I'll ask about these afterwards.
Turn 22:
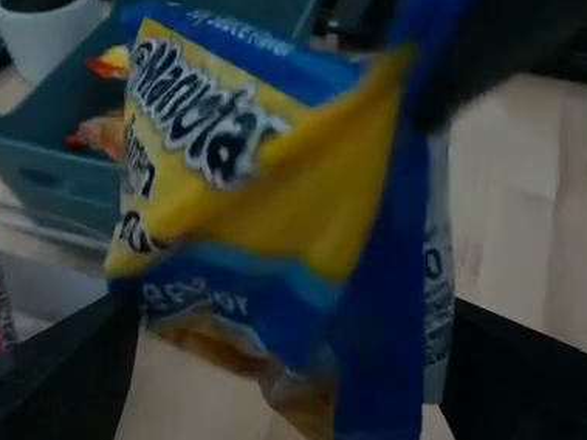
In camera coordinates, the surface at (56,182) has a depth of 27.6 centimeters.
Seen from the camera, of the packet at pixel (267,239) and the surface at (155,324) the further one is the surface at (155,324).
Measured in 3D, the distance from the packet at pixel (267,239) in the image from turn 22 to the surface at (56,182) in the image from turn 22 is 24.3 centimeters.
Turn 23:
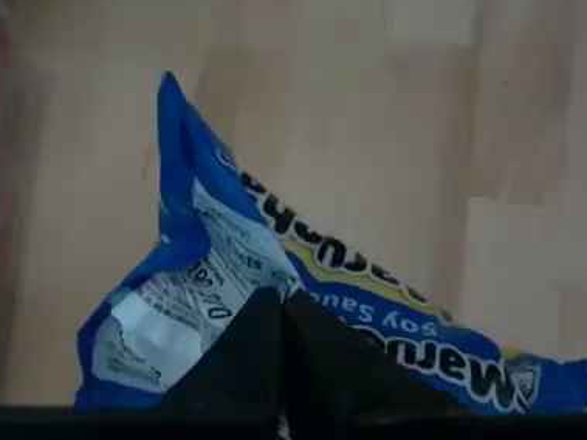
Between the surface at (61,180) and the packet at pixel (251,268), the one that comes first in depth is the packet at pixel (251,268).
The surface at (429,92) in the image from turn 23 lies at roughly 25.5 centimeters from the camera.
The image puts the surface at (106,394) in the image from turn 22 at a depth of 8.3 centimeters.
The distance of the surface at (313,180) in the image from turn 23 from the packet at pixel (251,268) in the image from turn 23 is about 13.2 centimeters.
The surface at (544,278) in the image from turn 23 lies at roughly 24.1 centimeters from the camera.
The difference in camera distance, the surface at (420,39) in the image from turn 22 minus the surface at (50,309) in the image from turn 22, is -20.7 centimeters.
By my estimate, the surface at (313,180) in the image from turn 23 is 24.0 centimeters from the camera.
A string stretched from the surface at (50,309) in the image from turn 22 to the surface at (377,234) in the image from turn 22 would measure 24.8 centimeters.
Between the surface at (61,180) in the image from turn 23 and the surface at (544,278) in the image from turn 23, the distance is 22.9 centimeters.
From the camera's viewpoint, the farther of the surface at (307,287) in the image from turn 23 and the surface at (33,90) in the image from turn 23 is the surface at (33,90) in the image from turn 23.
